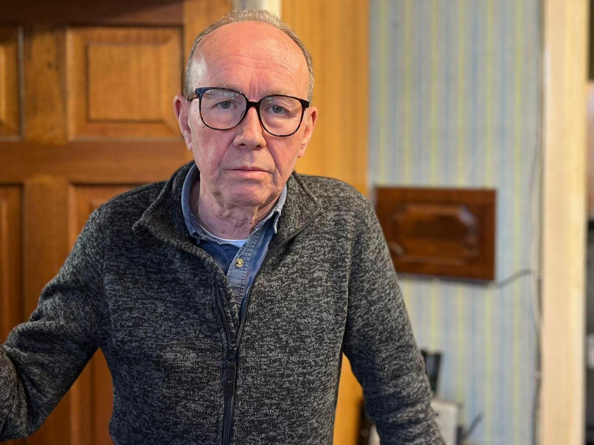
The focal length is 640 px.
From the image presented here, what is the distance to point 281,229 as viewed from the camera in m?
1.10

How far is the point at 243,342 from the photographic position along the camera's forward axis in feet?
3.47

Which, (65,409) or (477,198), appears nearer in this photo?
(65,409)

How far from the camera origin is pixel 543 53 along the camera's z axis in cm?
203

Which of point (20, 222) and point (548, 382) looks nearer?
point (20, 222)

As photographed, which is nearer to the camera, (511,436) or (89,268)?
(89,268)

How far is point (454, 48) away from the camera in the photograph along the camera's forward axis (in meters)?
2.14

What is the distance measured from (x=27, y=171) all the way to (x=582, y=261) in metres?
1.68

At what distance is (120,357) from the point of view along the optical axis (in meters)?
1.09

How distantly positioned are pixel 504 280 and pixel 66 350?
149 cm

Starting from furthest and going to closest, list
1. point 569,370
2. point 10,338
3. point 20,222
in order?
point 569,370 > point 20,222 > point 10,338

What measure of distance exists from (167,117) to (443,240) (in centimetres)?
103

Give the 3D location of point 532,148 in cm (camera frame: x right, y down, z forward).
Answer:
(76, -24, 207)

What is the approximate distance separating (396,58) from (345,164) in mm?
465

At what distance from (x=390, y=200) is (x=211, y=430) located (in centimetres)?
136

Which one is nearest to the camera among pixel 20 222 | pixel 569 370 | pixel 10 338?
pixel 10 338

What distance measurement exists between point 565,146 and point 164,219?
4.71 feet

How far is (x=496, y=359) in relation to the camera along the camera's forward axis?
84.6 inches

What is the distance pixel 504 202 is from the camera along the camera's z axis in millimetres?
2119

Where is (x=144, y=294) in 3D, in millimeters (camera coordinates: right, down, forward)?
(-252, 119, 1066)

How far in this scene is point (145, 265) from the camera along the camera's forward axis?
1078mm

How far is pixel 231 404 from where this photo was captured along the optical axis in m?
1.06

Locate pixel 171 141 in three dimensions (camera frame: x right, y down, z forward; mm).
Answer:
(-329, -212, 1692)
